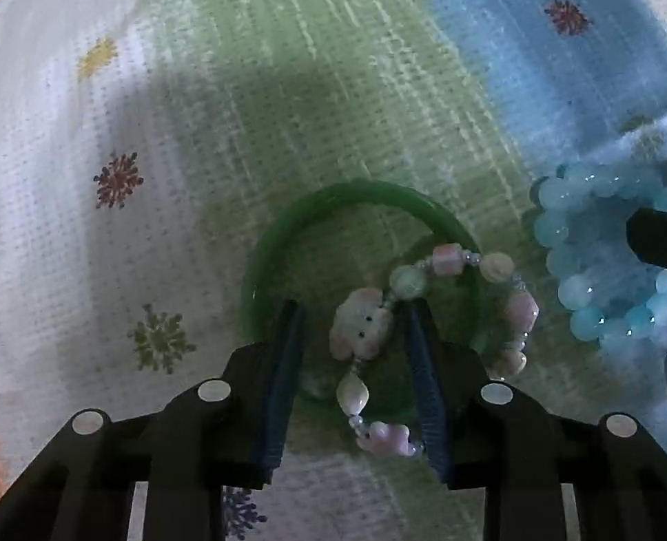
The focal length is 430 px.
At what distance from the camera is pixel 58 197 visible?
13.5 centimetres

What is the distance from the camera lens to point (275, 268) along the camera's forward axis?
5.01 inches

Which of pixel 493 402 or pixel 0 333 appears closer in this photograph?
pixel 493 402

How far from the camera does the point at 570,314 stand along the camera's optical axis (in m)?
0.120

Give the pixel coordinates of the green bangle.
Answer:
(345, 199)

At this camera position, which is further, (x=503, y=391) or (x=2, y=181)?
(x=2, y=181)

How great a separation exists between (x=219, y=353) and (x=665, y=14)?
24.8 cm

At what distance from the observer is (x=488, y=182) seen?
12.7 cm

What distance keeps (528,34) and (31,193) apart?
208 millimetres

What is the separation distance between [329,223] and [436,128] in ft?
0.155

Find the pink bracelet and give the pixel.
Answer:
[521,309]

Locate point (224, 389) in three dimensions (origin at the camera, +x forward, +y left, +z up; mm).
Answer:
(83, 22, -25)

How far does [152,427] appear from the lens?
7.4 centimetres

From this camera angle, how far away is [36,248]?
132mm

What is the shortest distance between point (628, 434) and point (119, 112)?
181mm

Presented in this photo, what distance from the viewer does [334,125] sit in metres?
0.133

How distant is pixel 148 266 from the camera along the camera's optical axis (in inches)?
5.10

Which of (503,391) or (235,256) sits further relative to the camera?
(235,256)

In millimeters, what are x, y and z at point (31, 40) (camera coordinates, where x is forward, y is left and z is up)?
(150, 156, 108)
